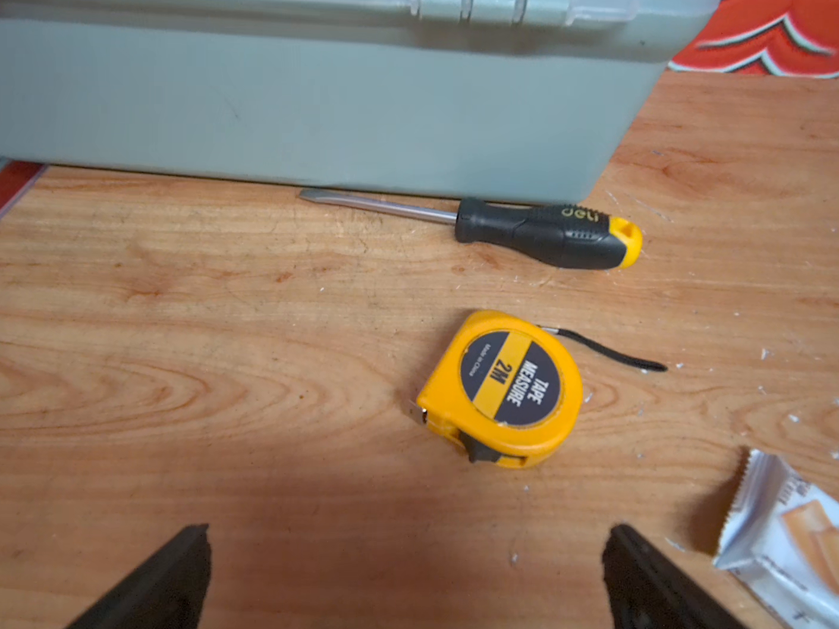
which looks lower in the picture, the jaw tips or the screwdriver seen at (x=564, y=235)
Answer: the jaw tips
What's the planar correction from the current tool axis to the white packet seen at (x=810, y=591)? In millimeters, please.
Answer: right 134 millimeters, down 47 millimeters
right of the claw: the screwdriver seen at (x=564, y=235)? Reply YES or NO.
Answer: YES
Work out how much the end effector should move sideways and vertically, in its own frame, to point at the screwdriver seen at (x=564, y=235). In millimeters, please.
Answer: right 85 millimeters, up 29 millimeters
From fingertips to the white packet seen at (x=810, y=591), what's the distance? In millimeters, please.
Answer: about 143 millimeters
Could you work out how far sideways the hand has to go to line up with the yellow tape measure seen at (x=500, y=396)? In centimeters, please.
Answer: right 4.0 centimeters
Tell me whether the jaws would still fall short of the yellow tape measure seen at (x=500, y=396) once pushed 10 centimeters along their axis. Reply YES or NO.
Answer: NO
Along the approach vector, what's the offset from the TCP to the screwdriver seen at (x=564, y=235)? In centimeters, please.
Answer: about 14.3 centimeters
